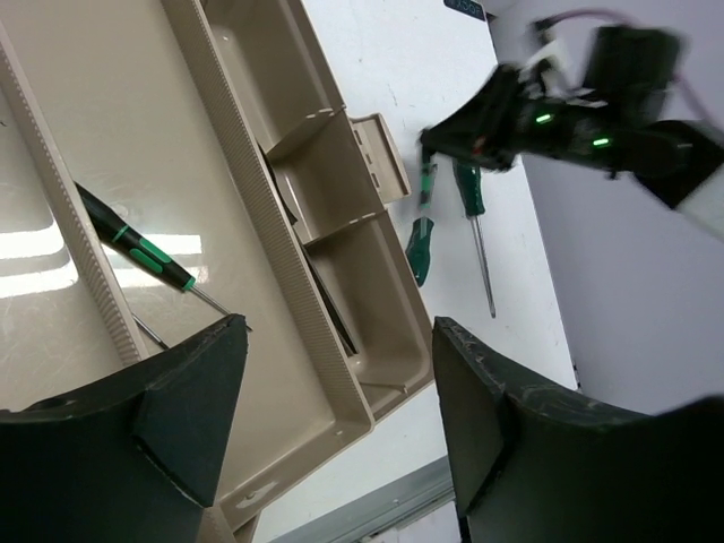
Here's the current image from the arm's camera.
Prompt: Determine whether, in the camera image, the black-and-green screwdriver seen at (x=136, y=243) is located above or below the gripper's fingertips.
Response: above

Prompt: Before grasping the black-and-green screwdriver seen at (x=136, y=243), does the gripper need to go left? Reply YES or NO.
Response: YES

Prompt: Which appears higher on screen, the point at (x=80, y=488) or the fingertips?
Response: the fingertips

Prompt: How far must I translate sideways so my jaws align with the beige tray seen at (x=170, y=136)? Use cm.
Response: left by 11.4

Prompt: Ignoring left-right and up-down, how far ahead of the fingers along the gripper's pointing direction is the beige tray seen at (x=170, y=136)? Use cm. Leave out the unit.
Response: 16.8

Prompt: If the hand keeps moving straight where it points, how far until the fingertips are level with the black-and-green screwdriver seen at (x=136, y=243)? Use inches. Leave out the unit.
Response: 3.7

